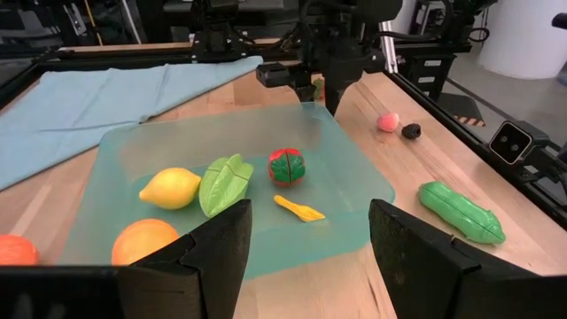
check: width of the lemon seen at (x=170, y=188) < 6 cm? yes
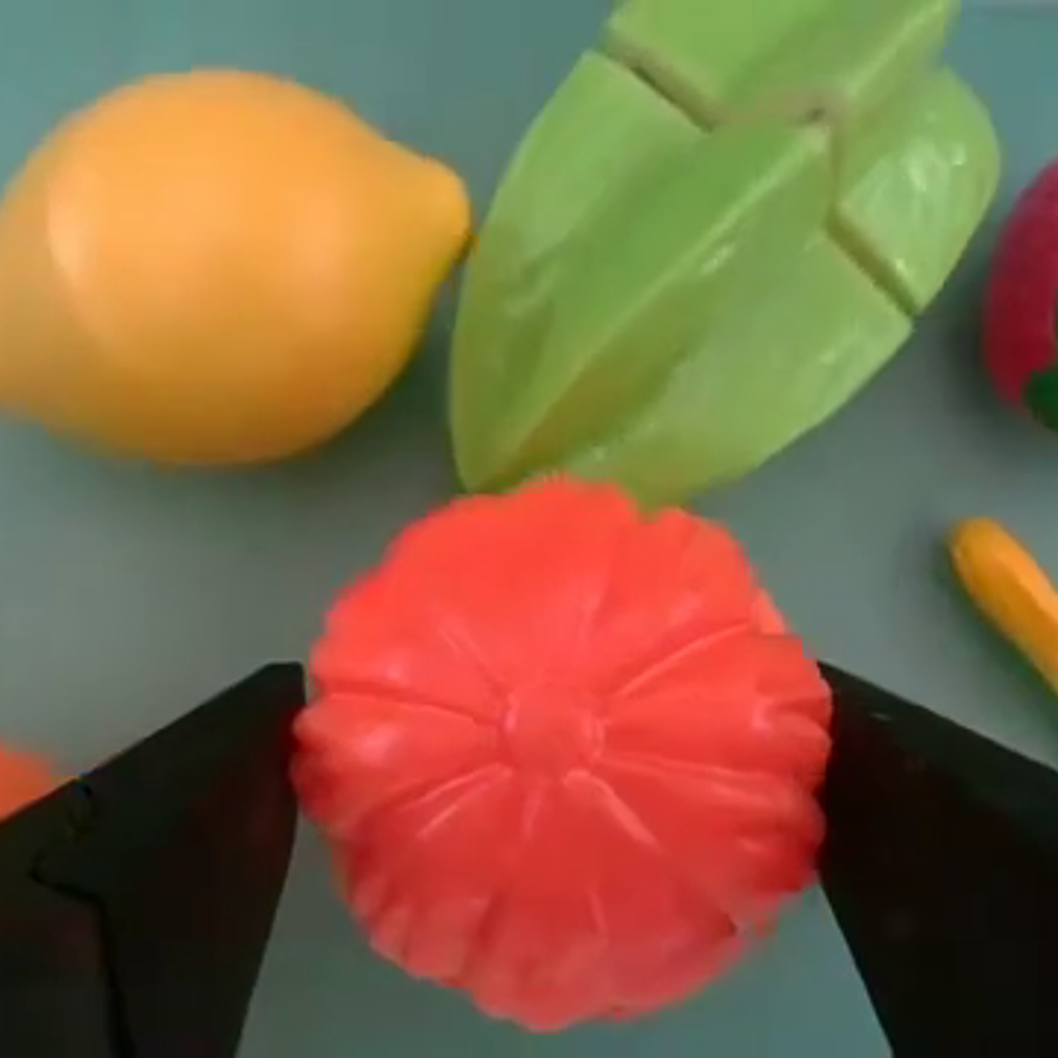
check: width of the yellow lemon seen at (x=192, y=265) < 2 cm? no
